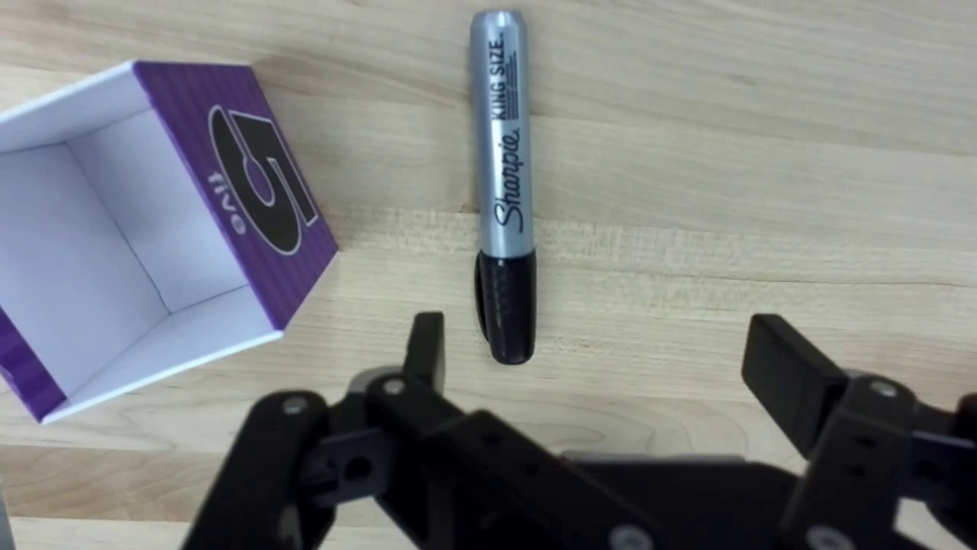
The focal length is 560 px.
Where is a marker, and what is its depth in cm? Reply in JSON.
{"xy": [500, 63], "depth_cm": 20.2}
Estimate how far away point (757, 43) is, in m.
0.221
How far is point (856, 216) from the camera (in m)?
0.249
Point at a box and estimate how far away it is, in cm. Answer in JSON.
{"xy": [168, 245], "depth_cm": 23.2}
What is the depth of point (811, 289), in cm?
26.0
